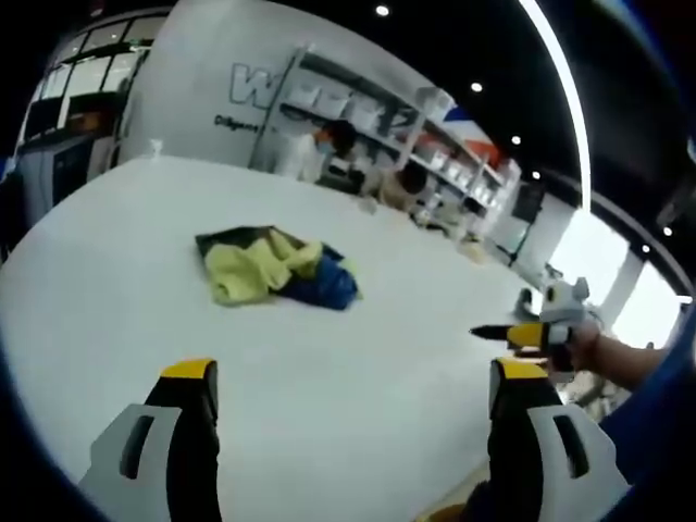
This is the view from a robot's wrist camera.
The distance between the lens and the garment at pixel (277, 266) is 12.9 inches.
Checking the point at (187, 210) against the point at (255, 393), the farther from the camera turns out to be the point at (187, 210).
The distance from the camera to the point at (310, 260) is 13.6 inches.
Checking the point at (350, 414) against the point at (251, 319), the farther from the camera turns out to be the point at (251, 319).
Along the camera's viewing axis, the point at (194, 255) is 12.2 inches out.
From the lens, the point at (530, 223) is about 60.3 inches away.
